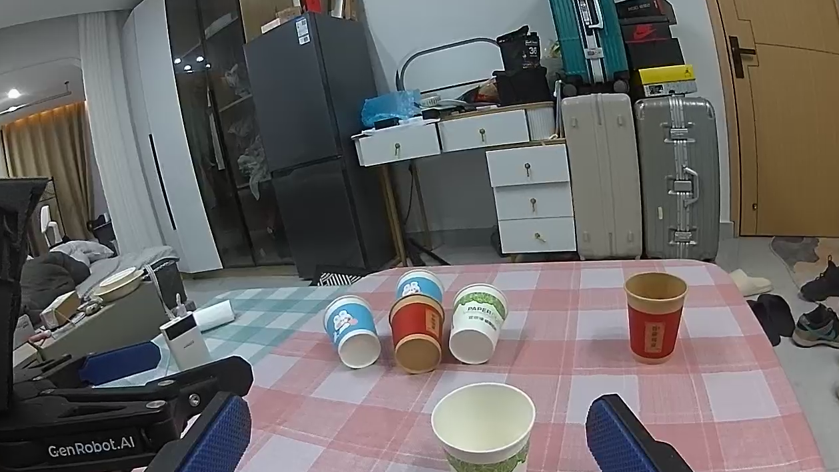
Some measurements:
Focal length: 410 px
At which pixel can you see a red cup, and how far away, in cm? 417,332, 48 cm
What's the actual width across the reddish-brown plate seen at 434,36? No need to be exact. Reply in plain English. I can't see the reddish-brown plate here.
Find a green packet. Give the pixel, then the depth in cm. I don't see the green packet anywhere in the frame.
how wide would u say the white-green cup seen at 478,325 is
No need to be exact. Reply in plain English. The white-green cup seen at 478,325: about 6 cm.
